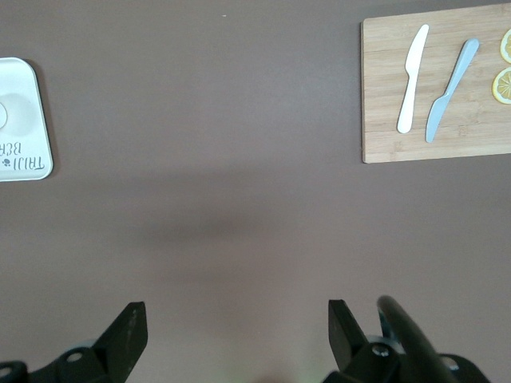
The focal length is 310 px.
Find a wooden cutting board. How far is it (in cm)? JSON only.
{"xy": [474, 128], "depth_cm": 52.8}
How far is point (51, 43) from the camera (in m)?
0.544
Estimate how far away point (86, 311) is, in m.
0.650
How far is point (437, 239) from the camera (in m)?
0.581
